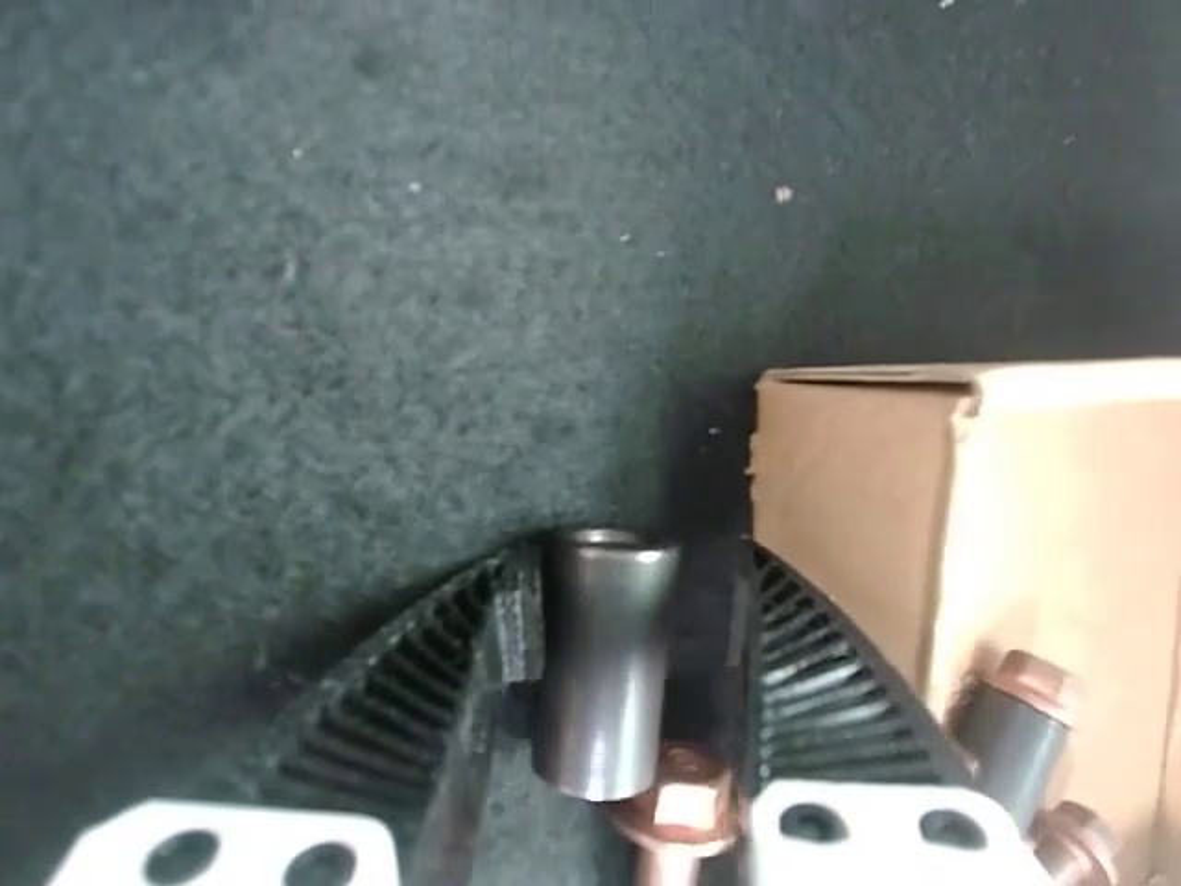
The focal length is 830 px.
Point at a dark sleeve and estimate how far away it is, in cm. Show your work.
Pixel: (606, 654)
Endpoints: (547, 659), (664, 673)
Size in the image = √((664 - 547)² + (673 - 659)²) = 118 px
Actual size ≈ 1.8 cm
Depth = focal length · actual size / size in the image = 830 · 1.8 / 118 = 12.7 cm
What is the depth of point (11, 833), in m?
0.10
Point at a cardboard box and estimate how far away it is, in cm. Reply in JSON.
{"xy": [1032, 499], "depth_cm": 18.7}
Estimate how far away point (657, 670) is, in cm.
12.5
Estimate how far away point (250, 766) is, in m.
0.09
